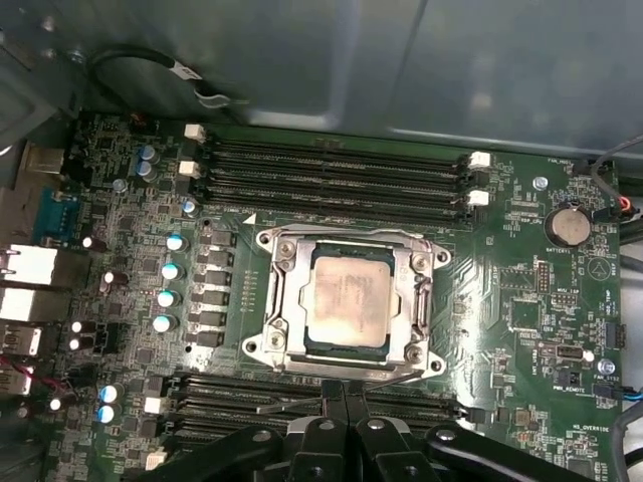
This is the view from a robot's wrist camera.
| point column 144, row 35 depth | 159 millimetres |
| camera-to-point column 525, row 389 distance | 200 millimetres |
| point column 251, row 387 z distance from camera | 198 millimetres |
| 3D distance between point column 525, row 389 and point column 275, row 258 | 143 millimetres |
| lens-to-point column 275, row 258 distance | 204 millimetres |
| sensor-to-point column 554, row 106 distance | 176 millimetres |
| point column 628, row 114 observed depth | 175 millimetres |
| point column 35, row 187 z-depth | 195 millimetres |
